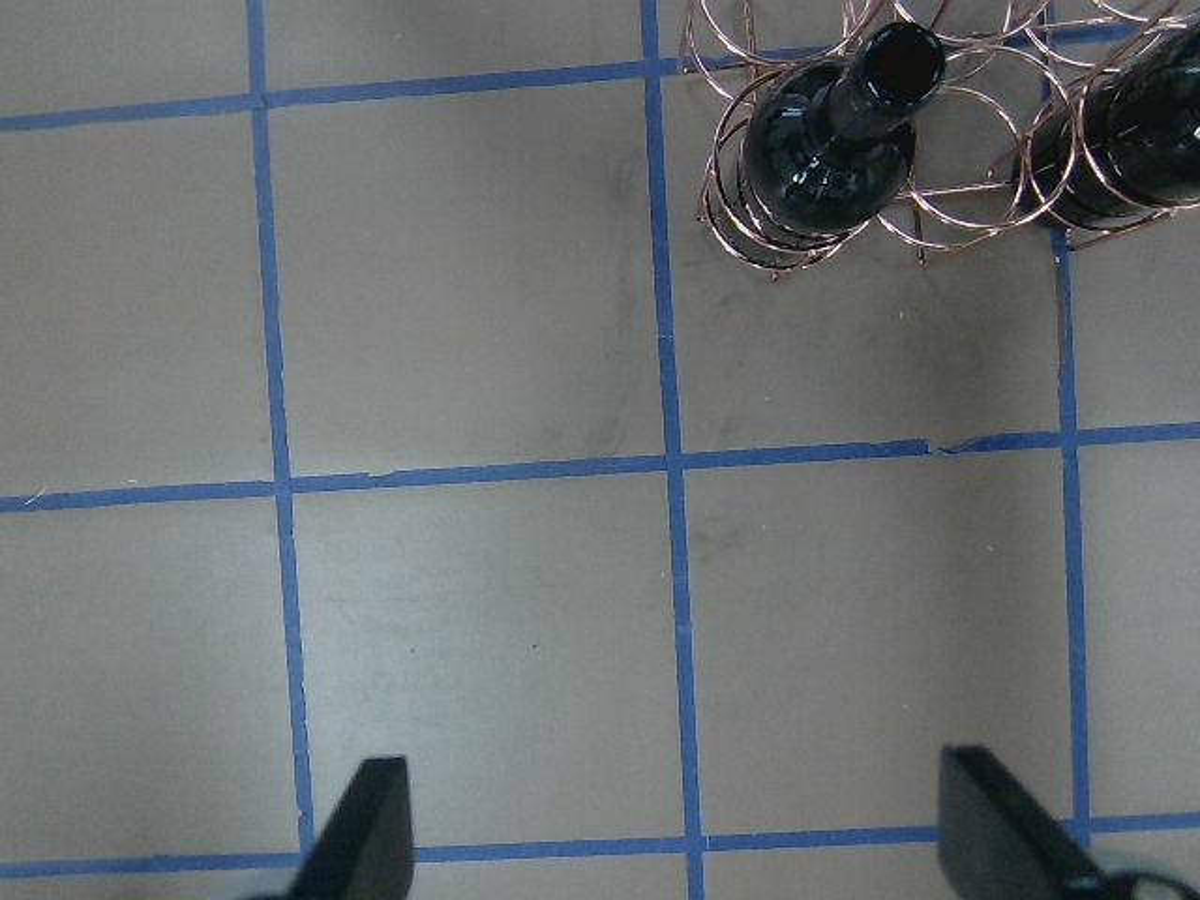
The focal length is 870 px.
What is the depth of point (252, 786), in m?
0.55
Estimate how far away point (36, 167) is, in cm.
54.0
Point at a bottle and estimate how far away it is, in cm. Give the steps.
Location: (831, 141)
Edge pixels: (765, 98), (913, 150)
Apparent size = sqrt((913 - 765)^2 + (150 - 98)^2) = 157 px
Actual size: about 6.6 cm
Distance from the camera = focal length * actual size / apparent size = 870 * 6.6 / 157 = 36.6 cm
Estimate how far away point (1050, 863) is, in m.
0.11
